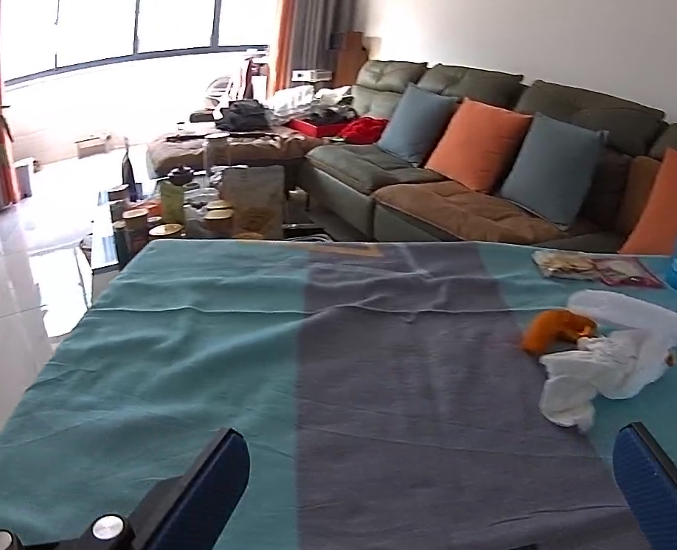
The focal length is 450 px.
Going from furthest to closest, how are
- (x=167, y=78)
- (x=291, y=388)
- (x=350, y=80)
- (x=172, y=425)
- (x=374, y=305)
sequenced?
(x=167, y=78) > (x=350, y=80) > (x=374, y=305) > (x=291, y=388) > (x=172, y=425)

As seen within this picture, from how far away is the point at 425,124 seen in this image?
2132 mm

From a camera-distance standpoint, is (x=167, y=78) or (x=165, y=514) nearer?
(x=165, y=514)

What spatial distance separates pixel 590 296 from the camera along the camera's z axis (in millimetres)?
285

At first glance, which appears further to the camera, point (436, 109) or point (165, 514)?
point (436, 109)

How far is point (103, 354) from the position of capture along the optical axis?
0.280m

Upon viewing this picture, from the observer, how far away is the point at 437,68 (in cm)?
237.9

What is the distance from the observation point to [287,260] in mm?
413

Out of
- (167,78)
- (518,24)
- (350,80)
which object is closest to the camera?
(518,24)

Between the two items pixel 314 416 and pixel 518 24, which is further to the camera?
pixel 518 24

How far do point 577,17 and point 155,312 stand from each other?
220.0 centimetres

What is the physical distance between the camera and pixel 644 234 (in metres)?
1.172

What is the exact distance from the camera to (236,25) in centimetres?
440.2

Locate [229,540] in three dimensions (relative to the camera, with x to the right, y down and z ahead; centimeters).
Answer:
(-5.3, 11.2, 16.9)

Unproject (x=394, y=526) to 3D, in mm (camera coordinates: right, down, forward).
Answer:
(21, 111, 177)

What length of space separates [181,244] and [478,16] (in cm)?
250.6

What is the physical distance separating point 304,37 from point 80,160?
8.460 feet

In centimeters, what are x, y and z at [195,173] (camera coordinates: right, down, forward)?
(-58.5, -40.5, 174.0)

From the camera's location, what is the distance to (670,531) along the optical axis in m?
0.059

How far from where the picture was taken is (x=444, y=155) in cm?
197.2

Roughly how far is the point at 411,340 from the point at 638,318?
0.164 meters

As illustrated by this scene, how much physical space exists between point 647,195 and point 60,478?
165.7cm

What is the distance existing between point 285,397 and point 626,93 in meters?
1.960
